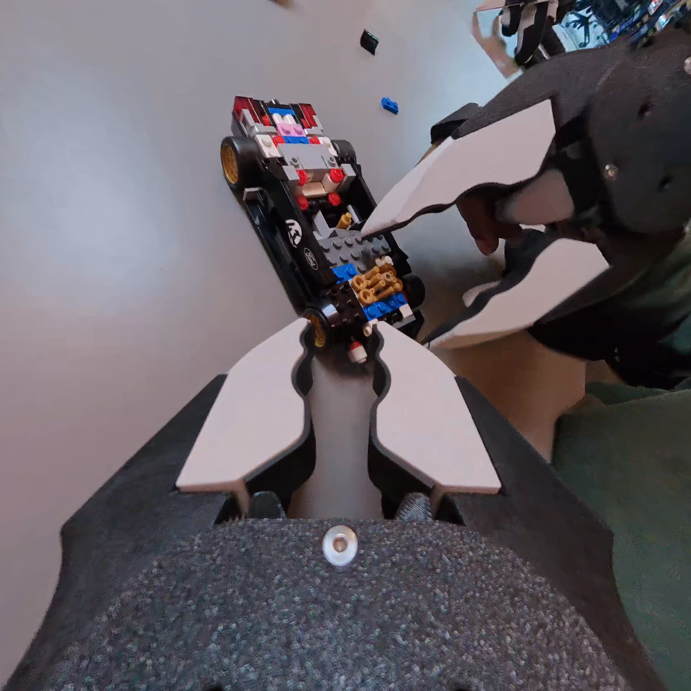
In camera coordinates, the green sleeve at (x=635, y=486) has a depth of 19 centimetres.
The spot at (x=37, y=472) is at a depth of 10 centimetres.
In the comparison between the spot at (x=139, y=177) and the loose blue brick at (x=390, y=105), the closer to the camera is the spot at (x=139, y=177).
